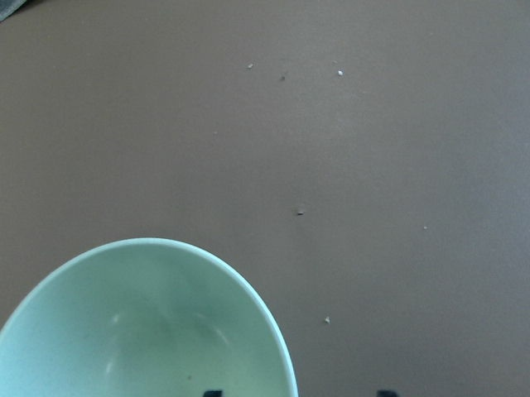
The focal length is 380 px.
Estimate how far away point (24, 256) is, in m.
0.24
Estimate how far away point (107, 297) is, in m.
0.20
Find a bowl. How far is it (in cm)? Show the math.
Location: (124, 332)
Edge pixels: (10, 317), (273, 317)
Span in the image = 273 − 10 = 263 px
Actual span ≈ 12.6 cm
Distance from the camera = focal length × actual span ÷ span in the image = 380 × 12.6 ÷ 263 = 18.2 cm
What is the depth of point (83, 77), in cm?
28.5
